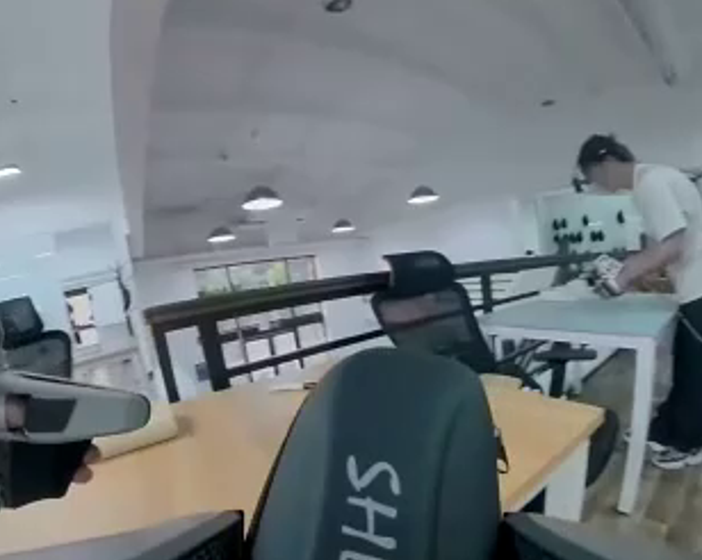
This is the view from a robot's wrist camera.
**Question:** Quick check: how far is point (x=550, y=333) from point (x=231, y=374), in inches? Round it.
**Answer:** 45 in

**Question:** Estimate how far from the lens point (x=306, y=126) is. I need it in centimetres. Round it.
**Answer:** 521 cm

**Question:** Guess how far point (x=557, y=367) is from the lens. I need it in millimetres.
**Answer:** 1127 mm

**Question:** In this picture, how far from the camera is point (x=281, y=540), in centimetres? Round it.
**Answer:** 7 cm

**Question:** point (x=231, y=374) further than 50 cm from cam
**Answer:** Yes

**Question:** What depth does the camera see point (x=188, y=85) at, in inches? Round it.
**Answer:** 144 in

